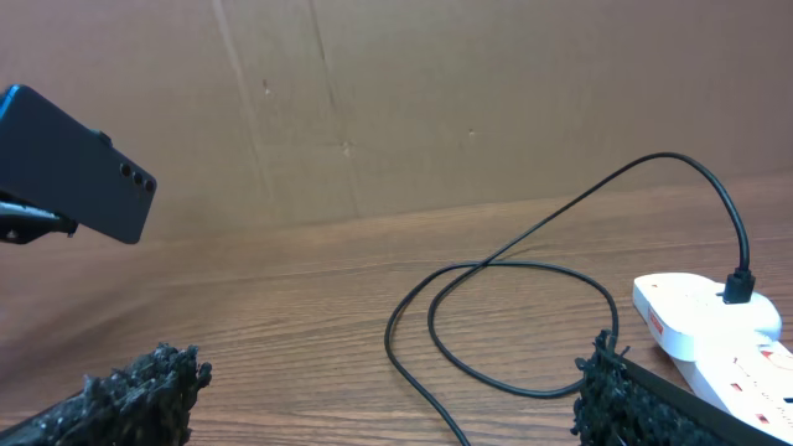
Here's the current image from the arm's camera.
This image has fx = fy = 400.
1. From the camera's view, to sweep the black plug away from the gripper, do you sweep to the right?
Yes.
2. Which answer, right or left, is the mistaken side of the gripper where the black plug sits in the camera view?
Left.
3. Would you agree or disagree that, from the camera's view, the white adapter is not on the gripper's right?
Disagree.
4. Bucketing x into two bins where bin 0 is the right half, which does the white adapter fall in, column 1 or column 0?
Column 0.
